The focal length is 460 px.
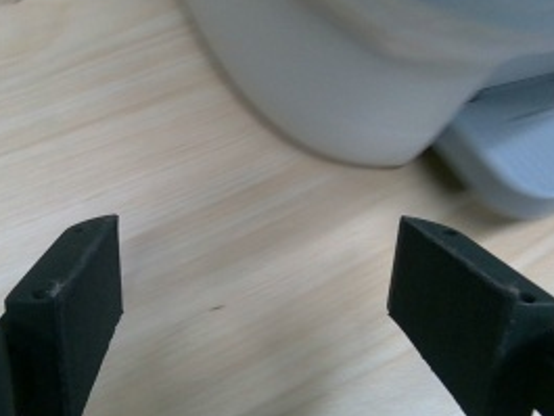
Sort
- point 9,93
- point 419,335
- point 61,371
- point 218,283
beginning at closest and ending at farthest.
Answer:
point 61,371 → point 419,335 → point 218,283 → point 9,93

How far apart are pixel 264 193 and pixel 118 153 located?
0.166 feet

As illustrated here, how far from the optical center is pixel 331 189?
0.516 ft

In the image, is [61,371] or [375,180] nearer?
[61,371]

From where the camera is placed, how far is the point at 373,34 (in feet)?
0.36

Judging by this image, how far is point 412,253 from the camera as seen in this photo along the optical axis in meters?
0.10

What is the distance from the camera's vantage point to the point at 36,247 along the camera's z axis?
4.90 inches

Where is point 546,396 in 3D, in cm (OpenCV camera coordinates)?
(3.9, 2.8, 7.1)

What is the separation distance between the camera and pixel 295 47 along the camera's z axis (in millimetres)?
132

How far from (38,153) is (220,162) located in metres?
0.06

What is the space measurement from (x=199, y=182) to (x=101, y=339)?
0.08 m

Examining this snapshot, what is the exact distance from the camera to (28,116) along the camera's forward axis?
0.15 m

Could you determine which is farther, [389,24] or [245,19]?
[245,19]

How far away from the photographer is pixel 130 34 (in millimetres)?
178

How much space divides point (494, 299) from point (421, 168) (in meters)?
0.10

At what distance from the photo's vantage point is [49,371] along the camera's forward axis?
0.206ft

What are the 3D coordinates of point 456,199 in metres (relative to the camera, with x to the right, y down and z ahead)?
(0.061, -0.003, 0.166)

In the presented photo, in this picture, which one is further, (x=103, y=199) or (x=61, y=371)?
(x=103, y=199)

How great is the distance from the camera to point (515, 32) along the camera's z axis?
0.10 m

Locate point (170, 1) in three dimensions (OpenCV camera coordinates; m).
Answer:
(-0.046, -0.089, 0.192)

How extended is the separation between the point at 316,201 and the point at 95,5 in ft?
0.41

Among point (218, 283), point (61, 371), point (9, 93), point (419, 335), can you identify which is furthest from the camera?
point (9, 93)

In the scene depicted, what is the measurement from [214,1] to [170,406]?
13.6 cm
